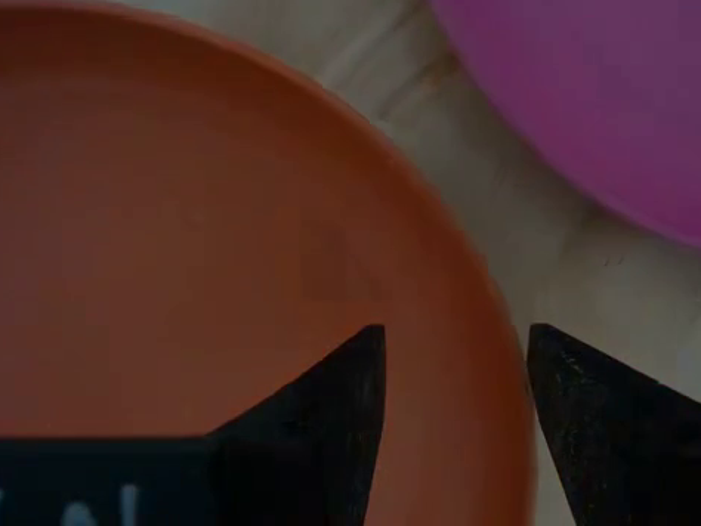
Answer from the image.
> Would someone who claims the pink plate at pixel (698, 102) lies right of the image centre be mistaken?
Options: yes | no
no
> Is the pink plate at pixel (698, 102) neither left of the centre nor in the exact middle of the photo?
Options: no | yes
yes
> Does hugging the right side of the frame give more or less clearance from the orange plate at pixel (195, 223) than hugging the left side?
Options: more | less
more
